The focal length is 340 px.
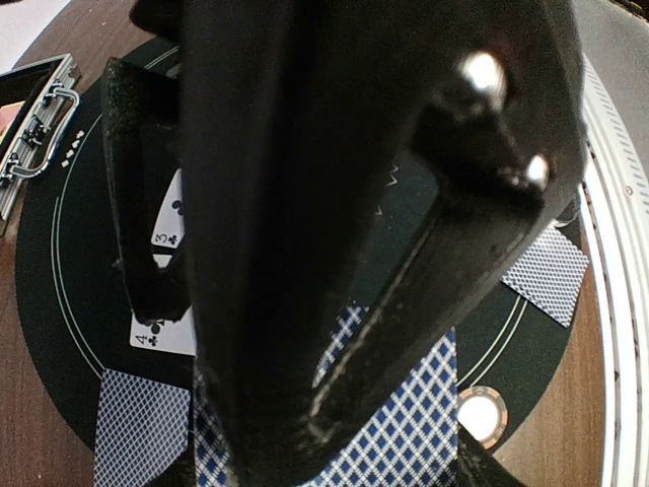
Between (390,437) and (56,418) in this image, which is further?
(56,418)

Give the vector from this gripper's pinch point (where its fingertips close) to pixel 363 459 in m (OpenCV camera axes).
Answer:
(0.005, -0.009, -0.029)

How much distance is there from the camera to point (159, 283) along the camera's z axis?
0.319 feet

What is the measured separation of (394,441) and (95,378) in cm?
20.3

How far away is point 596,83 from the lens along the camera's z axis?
30.9 centimetres

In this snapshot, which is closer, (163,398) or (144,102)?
(144,102)

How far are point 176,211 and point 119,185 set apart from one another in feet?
0.48

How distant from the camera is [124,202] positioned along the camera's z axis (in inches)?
3.27

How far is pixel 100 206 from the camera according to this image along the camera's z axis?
0.713 ft

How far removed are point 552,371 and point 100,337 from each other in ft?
0.99

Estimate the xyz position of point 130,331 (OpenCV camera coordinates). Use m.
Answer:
(-0.129, 0.049, 0.187)

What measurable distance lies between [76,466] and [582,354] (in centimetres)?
36.2

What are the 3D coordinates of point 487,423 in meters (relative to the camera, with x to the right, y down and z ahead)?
(0.089, 0.099, 0.168)

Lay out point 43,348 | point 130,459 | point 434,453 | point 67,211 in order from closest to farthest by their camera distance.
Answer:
point 434,453 → point 130,459 → point 43,348 → point 67,211

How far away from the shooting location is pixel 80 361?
17.7 cm

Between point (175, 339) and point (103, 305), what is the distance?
0.06 metres

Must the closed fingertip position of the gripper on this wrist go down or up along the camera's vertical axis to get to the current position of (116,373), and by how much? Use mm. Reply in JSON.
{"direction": "down", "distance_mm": 21}

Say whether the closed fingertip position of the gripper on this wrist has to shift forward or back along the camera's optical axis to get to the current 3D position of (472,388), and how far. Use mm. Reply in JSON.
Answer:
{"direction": "forward", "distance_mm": 83}

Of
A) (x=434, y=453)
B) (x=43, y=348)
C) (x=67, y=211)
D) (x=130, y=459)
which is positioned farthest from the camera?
(x=67, y=211)

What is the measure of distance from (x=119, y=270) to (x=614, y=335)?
0.37 meters

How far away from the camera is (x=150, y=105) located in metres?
0.08

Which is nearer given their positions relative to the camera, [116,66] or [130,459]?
[116,66]

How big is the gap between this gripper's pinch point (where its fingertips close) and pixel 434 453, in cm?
3.6

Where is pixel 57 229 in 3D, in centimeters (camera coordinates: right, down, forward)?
(-21.9, -1.9, 20.9)

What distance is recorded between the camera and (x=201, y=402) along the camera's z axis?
0.204 ft

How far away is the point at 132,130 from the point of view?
0.262ft

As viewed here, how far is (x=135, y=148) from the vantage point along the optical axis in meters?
0.08
